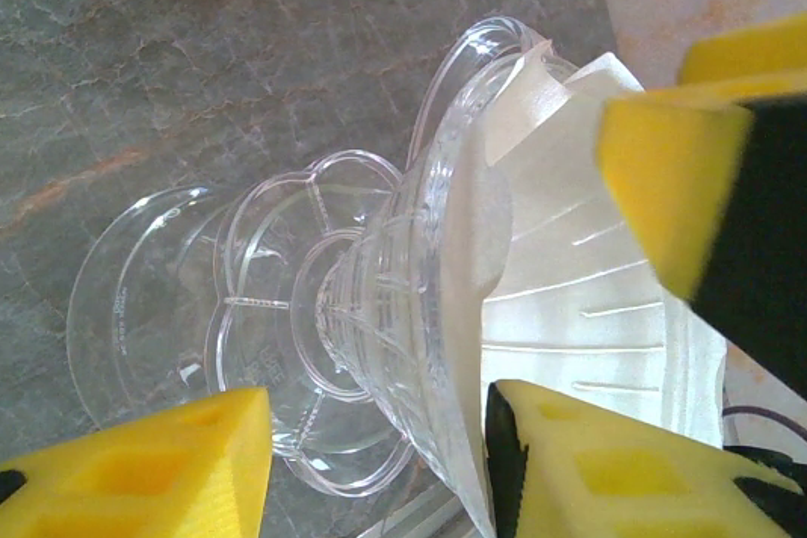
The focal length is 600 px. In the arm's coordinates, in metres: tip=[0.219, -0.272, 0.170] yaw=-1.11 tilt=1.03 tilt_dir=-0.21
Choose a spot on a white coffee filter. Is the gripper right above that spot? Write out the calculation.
White coffee filter: at (575, 283)
Spot straight below the gripper: (377, 413)
Error right in the image ≈ 0.084 m
Error up in the image ≈ 0.028 m
Image right, in the arm's axes = (cos(yaw), sin(yaw)) = (cos(-1.11), sin(-1.11)) = (0.445, -0.896)
Image up, in the arm's axes = (-sin(yaw), cos(yaw)) = (0.896, 0.445)
Move = error right × image right + error up × image up = 0.084 × (0.445, -0.896) + 0.028 × (0.896, 0.445) = (0.062, -0.063) m
Goal = tip + move = (0.219, -0.272) + (0.062, -0.063) = (0.281, -0.335) m
Length of the move = √(0.062² + (-0.063)²) = 0.088 m
Lined up (within 0.02 m)? 0.088 ≥ 0.02, so no
